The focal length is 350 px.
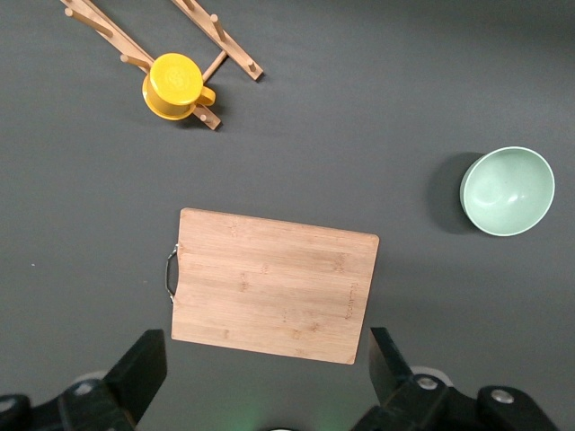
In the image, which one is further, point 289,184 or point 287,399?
point 287,399

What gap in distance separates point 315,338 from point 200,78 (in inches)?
17.97

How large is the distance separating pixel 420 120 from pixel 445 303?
1.036ft

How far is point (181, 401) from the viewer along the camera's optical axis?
656mm

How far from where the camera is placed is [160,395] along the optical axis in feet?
2.15

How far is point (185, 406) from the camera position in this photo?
657 millimetres

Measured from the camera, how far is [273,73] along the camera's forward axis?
1.770 ft

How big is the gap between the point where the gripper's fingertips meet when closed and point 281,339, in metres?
0.47

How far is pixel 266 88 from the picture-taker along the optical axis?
544mm

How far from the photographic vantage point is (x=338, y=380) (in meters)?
0.64

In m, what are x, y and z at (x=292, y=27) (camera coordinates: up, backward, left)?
(0.292, -0.526, -0.003)

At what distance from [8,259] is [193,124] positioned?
408 mm

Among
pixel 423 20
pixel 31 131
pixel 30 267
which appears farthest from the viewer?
pixel 30 267

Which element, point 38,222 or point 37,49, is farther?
point 38,222

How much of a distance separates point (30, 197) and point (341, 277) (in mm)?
544

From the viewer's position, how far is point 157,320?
623 millimetres

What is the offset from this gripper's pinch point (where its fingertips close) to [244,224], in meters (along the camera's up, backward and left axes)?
(0.055, -0.409, 0.064)

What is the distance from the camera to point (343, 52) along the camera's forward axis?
0.53 m

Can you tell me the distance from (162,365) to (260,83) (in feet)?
1.58

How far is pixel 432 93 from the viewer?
0.54m

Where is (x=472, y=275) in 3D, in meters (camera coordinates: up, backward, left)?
(-0.097, -0.598, -0.314)

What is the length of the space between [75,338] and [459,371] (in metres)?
0.71

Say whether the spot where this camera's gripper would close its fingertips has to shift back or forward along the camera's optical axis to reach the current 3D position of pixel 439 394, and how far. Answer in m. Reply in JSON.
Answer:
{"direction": "back", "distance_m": 0.065}

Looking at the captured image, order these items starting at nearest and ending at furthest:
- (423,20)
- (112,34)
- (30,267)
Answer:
(112,34) < (423,20) < (30,267)

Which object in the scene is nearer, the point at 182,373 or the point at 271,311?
the point at 271,311

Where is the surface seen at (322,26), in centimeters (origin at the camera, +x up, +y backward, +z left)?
(29.3, -52.5, -5.0)

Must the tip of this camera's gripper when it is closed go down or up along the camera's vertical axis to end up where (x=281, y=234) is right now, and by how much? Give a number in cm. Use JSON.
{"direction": "up", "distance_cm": 3.7}
